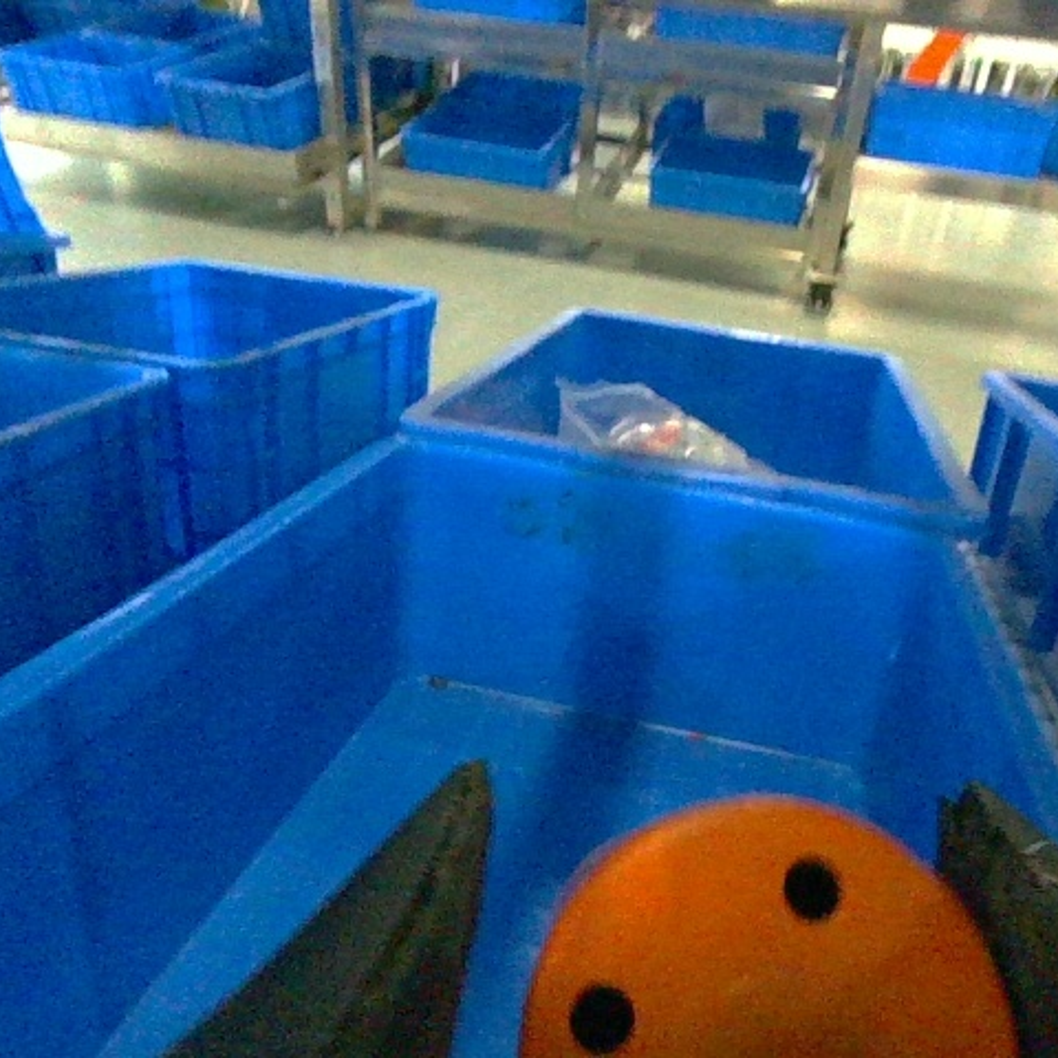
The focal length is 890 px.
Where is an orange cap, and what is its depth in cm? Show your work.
Position in the image: (765, 937)
Edge pixels: (552, 926), (975, 926)
Span in pixels = 975 − 552 = 423 px
Actual span ≈ 3.9 cm
Depth = focal length × actual span / span in pixels = 890 × 3.9 / 423 = 8.2 cm
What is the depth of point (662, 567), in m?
0.51
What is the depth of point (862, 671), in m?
0.51
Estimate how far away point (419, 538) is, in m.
0.53
